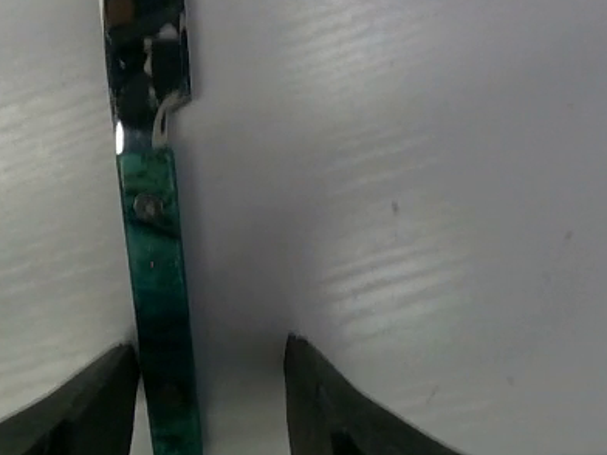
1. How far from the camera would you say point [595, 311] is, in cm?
15.8 cm.
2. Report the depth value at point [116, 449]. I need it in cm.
10.7 cm.
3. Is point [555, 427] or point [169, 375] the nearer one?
Point [169, 375].
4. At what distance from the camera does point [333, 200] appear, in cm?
14.3 cm.
